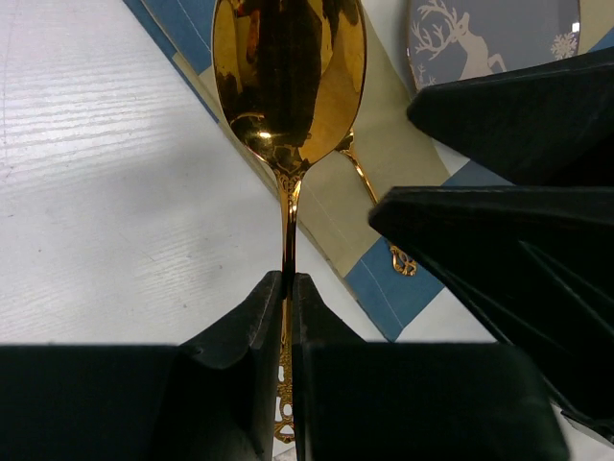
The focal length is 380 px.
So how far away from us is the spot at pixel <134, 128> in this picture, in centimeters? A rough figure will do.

Roughly 24 cm from the viewpoint.

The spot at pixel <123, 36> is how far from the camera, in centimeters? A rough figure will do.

It's about 23 cm away.

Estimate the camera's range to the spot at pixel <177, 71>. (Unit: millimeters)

The camera is 248 mm from the spot at pixel <177, 71>.

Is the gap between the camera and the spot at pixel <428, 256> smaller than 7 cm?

no

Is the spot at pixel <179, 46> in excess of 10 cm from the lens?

yes

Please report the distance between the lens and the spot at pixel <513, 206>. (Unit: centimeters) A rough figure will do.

8 cm.

